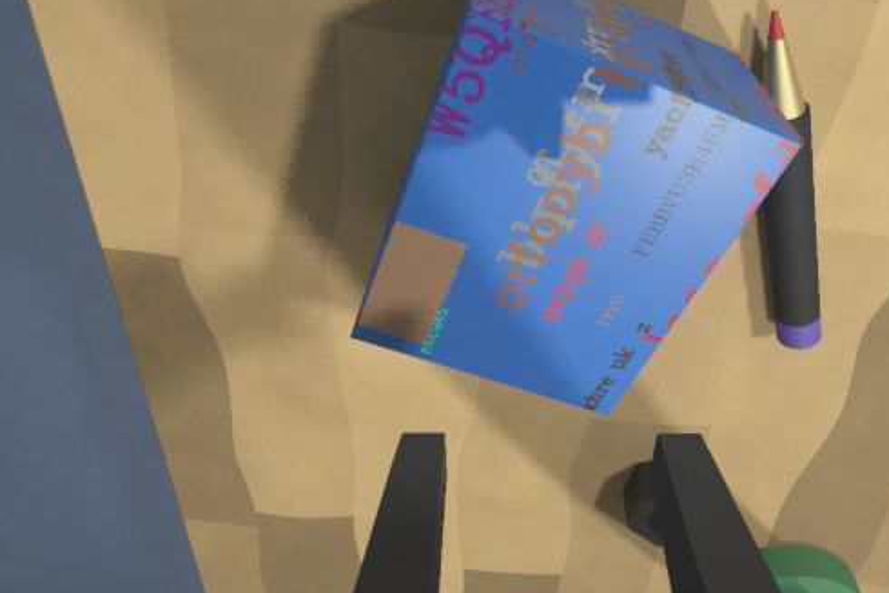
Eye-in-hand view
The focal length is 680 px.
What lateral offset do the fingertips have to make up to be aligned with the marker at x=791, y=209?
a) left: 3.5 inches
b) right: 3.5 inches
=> b)
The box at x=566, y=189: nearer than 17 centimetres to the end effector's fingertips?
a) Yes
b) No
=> a)
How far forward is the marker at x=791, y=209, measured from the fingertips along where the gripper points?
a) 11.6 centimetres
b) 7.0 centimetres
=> a)
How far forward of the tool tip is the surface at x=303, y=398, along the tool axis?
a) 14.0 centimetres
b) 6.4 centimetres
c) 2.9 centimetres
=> a)
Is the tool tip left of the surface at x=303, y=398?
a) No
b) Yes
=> a)
